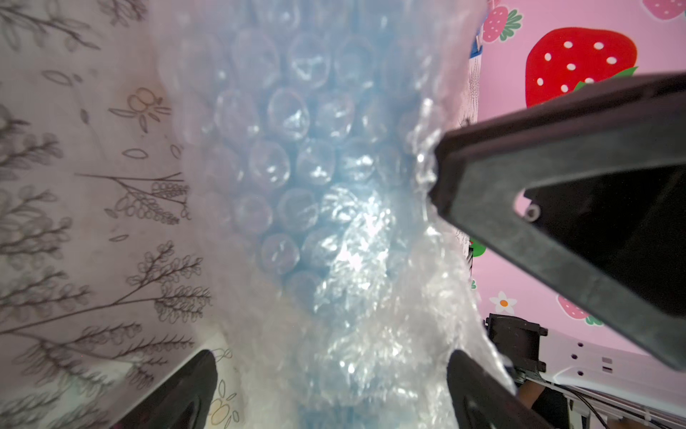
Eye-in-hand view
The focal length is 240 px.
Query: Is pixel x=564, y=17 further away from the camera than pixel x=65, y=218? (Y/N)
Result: Y
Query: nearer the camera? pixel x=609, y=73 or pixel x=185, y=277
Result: pixel x=185, y=277
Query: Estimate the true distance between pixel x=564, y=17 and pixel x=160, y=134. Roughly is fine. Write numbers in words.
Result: seventy-four centimetres
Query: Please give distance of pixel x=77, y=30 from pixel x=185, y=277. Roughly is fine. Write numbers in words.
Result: eight centimetres
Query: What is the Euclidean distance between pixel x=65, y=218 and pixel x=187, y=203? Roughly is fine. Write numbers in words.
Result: three centimetres
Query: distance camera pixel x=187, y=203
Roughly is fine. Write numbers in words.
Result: nine centimetres
